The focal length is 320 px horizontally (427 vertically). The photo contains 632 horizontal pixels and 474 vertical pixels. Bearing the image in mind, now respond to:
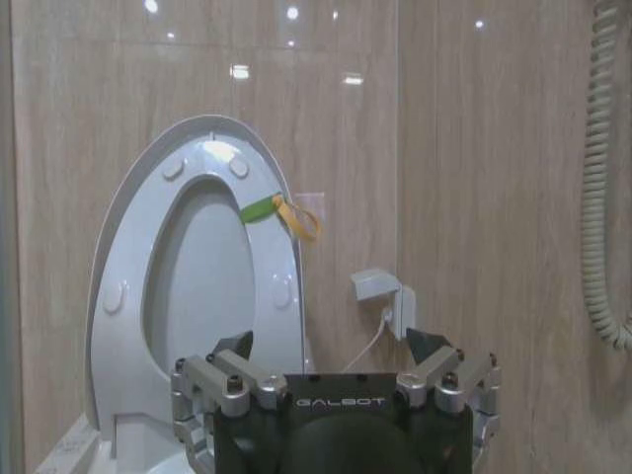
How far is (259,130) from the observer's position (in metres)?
0.917

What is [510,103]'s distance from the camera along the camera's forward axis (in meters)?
0.474

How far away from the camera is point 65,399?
2.899 ft

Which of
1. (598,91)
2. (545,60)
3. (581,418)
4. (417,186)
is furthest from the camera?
(417,186)

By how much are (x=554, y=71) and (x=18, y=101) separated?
3.965 ft

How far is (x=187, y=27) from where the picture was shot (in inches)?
34.58

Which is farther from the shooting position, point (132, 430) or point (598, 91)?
point (132, 430)

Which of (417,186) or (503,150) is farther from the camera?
(417,186)

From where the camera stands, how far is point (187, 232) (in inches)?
25.13

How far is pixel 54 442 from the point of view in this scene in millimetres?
876

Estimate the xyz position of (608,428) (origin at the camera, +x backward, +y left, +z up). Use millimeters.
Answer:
(-330, -304, -146)

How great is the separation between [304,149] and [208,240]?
1.303ft

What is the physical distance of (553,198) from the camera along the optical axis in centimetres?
39.6

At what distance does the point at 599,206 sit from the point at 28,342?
4.087ft

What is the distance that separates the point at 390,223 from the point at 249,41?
565 mm

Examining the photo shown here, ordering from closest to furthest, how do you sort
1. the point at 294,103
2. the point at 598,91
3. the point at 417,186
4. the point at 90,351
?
the point at 598,91, the point at 90,351, the point at 417,186, the point at 294,103

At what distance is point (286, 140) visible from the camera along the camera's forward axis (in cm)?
92.8

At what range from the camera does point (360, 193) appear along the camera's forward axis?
3.131 ft

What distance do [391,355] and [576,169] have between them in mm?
689

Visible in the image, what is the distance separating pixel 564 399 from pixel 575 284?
4.20 inches

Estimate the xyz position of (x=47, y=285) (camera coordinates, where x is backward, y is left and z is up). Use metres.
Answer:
(-0.882, 0.754, -0.093)

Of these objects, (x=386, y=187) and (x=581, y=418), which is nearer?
(x=581, y=418)

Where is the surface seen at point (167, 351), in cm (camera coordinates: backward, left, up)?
(-61.3, 29.1, -15.8)
